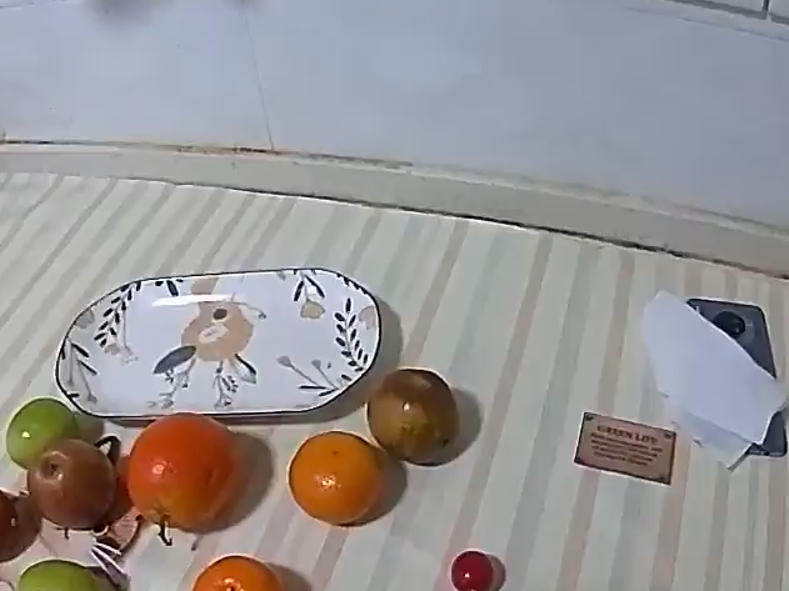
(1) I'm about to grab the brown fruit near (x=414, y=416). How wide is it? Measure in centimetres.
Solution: Maybe 6 centimetres.
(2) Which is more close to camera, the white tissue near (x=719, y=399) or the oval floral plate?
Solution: The white tissue.
